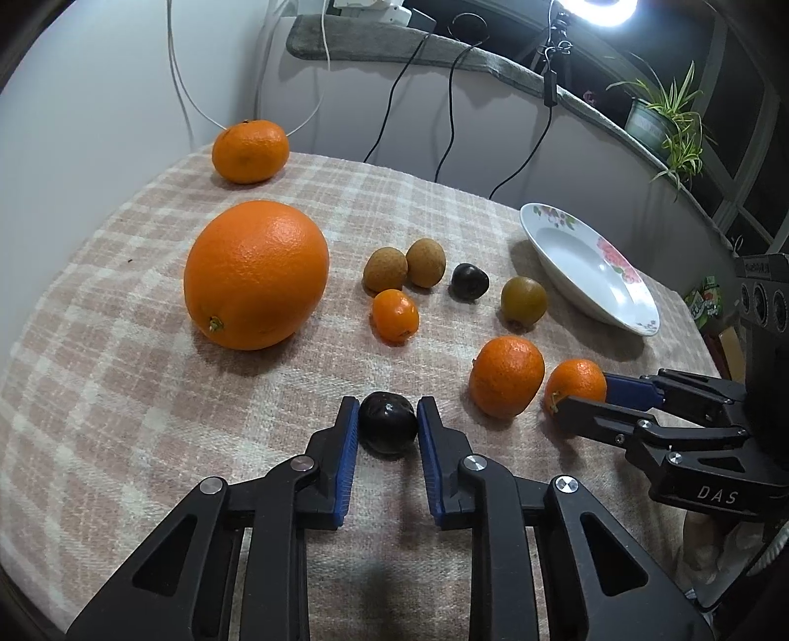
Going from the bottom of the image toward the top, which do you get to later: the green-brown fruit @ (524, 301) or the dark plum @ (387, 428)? The green-brown fruit
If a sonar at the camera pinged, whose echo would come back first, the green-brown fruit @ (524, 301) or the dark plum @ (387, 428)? The dark plum
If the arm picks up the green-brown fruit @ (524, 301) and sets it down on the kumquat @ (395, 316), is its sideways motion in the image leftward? Yes
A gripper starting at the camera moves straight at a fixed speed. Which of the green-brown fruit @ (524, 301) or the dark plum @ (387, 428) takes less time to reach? The dark plum
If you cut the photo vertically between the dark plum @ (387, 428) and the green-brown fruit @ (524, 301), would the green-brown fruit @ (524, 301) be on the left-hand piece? No
